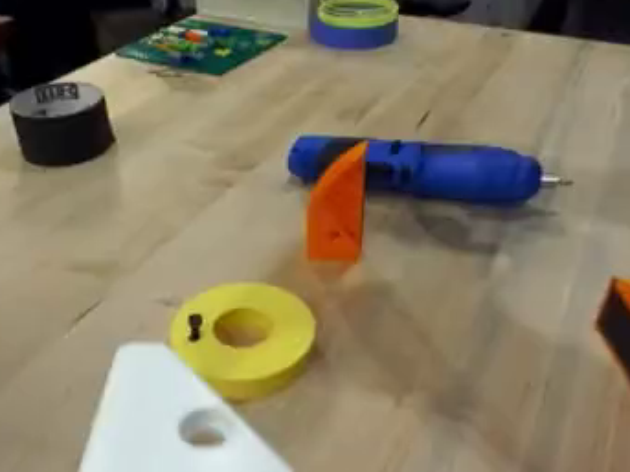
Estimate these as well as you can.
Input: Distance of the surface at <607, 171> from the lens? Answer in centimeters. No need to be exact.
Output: approximately 61 centimeters
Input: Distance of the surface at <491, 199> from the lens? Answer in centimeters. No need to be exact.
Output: approximately 54 centimeters
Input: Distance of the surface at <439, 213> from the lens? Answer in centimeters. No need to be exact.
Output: approximately 55 centimeters
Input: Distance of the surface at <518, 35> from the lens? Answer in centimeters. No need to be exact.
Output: approximately 93 centimeters
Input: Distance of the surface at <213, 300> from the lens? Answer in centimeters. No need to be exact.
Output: approximately 43 centimeters
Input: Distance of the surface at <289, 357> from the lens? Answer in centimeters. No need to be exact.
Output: approximately 39 centimeters
